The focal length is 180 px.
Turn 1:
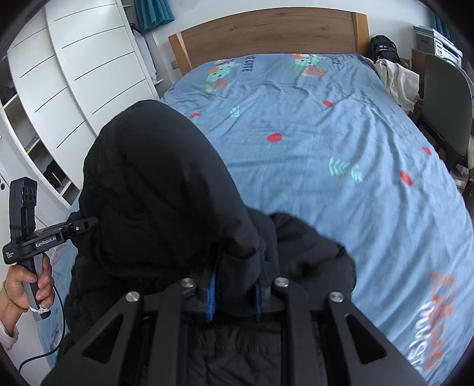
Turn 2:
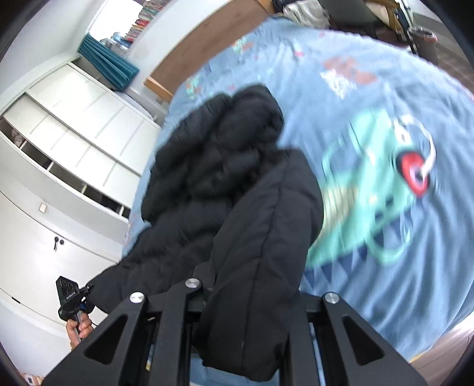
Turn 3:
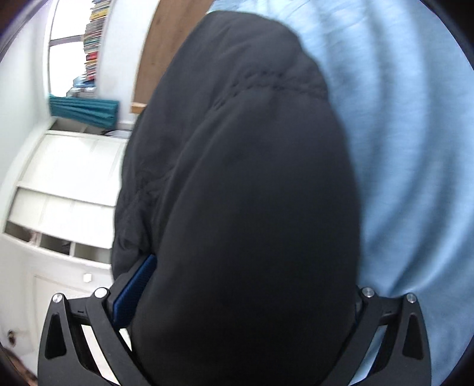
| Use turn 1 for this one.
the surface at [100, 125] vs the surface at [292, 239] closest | the surface at [292, 239] |
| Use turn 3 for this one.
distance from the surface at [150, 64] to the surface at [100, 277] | 1993 mm |
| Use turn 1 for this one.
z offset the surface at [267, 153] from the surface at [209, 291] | 364 mm |
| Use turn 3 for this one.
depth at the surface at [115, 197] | 1232 mm |
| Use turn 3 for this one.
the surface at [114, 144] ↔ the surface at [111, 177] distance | 392 mm |
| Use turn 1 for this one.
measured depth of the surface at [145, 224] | 124 mm |
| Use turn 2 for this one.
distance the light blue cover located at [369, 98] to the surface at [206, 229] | 372 mm |
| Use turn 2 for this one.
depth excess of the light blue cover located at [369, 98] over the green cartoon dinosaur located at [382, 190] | 52 mm |
